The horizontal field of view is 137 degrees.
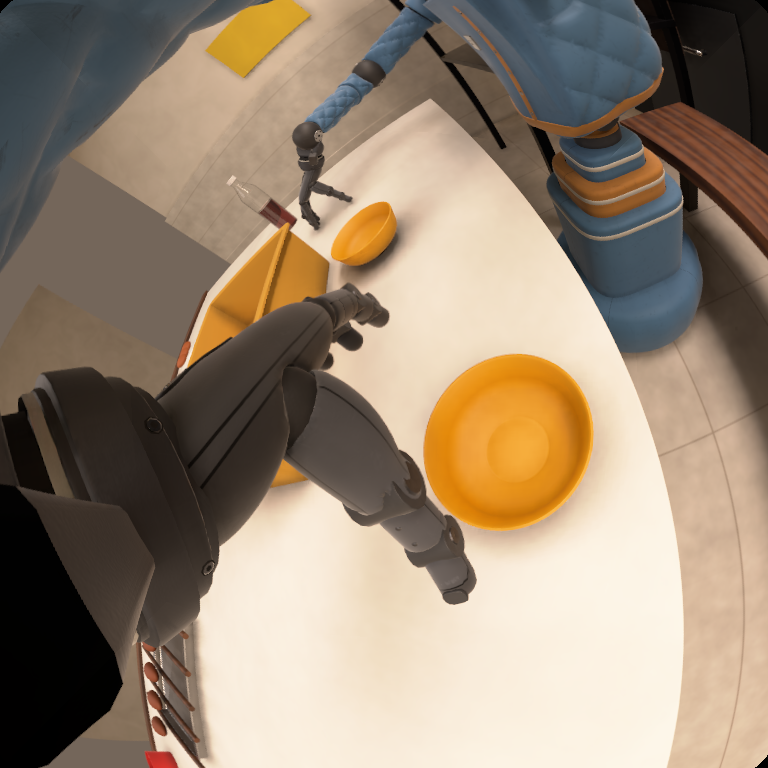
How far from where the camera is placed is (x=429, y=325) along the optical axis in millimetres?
393

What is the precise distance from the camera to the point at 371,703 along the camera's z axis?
0.737 ft

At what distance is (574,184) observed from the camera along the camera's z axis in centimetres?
57.0

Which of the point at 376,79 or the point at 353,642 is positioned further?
the point at 376,79

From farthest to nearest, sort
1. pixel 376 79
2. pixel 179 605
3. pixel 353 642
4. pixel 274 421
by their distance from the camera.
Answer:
pixel 376 79 → pixel 353 642 → pixel 274 421 → pixel 179 605

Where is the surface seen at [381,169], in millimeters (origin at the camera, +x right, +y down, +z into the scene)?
(-7, -570, 725)

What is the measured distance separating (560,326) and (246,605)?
0.588 meters

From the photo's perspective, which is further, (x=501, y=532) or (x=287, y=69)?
(x=287, y=69)

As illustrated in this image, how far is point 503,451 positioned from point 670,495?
82.1 cm

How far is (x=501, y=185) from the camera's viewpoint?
411 millimetres

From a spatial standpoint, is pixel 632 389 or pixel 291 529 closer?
pixel 632 389

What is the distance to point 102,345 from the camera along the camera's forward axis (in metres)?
3.874

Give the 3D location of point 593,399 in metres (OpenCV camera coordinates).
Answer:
(0.179, 0.013, 0.235)

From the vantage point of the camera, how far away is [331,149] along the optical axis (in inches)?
82.02

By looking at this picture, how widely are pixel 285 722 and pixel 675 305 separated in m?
1.250

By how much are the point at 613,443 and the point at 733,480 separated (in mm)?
866

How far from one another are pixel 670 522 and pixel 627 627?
0.086 m

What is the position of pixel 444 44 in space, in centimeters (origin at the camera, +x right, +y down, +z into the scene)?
(42.3, -237.3, 131.7)

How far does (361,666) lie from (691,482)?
3.106ft

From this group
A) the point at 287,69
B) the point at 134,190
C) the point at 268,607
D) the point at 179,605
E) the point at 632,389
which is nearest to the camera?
the point at 179,605

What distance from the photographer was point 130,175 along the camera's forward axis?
1.905 metres

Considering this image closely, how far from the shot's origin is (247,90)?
1.562 metres

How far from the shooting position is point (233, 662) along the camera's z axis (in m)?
0.369
